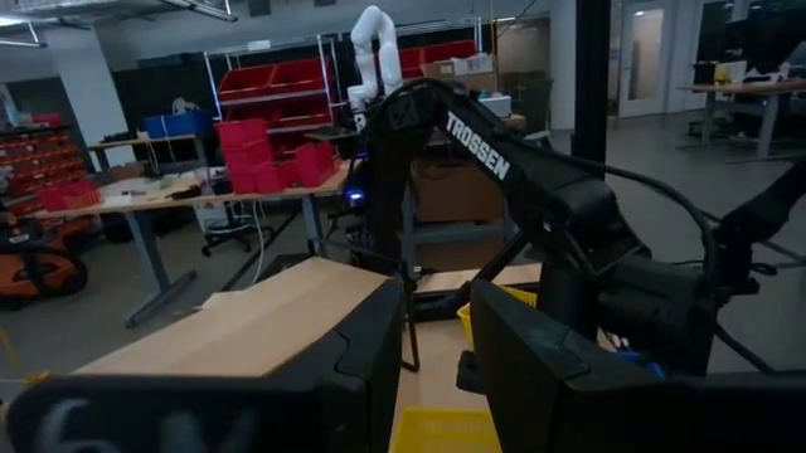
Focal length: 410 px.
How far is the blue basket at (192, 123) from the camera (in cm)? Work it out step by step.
Real size ~ 57.9 cm
Opposite edges: (145, 126), (212, 122)
Size in pixels = sqrt((212 - 145)**2 + (126 - 122)**2) = 67 px
Distance = focal length * real size / size in pixels = 410 * 57.9 / 67 = 354.3 cm
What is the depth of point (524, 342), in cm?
7.2
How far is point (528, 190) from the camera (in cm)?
34.3
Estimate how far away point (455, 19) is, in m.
4.515
